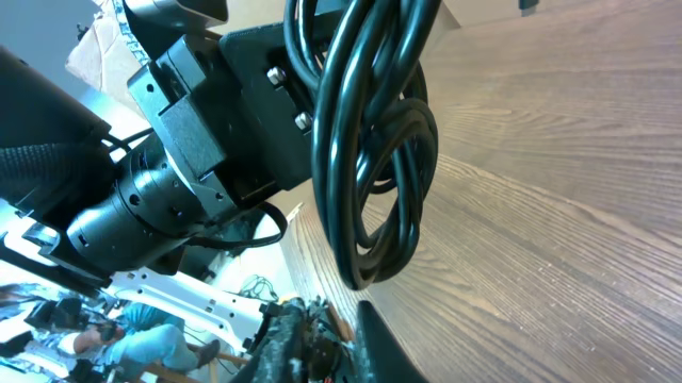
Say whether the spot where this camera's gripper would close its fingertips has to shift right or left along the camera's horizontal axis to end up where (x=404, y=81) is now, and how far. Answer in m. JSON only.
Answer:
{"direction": "right", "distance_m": 0.018}

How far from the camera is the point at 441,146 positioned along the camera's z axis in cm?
69.4

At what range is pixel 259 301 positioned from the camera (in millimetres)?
475

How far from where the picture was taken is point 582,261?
1.224 feet

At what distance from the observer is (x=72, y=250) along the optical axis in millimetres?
190

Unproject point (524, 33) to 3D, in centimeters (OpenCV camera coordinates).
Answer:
(38.9, -32.6, 71.4)

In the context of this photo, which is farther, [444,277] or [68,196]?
[444,277]

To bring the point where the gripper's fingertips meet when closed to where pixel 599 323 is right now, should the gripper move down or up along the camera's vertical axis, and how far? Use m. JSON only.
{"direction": "down", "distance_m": 0.094}

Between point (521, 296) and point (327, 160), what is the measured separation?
39.6 centimetres

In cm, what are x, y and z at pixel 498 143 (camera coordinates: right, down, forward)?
(26.8, -7.8, 57.7)

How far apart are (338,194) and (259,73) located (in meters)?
0.068

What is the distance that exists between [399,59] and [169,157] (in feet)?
0.371

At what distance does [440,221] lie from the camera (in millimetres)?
567

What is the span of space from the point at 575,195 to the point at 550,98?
0.677 ft

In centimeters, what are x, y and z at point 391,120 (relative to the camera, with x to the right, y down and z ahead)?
(1.6, -2.0, 10.2)

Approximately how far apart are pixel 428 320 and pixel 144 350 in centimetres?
149.4

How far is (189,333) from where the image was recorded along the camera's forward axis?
66.69 inches

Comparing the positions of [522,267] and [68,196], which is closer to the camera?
[68,196]

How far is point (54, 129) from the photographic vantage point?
0.155m

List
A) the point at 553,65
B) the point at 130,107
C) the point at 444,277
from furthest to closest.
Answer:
the point at 130,107 → the point at 553,65 → the point at 444,277

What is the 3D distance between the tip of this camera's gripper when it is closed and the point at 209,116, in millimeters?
80

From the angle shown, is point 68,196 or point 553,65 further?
point 553,65

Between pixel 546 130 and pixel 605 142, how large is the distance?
0.091 m

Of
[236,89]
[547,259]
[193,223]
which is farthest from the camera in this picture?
[547,259]

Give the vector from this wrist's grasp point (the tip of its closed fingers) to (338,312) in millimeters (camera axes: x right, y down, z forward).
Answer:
(1, 185, 524)

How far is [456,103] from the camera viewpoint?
2.437 ft

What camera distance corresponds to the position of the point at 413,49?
86mm
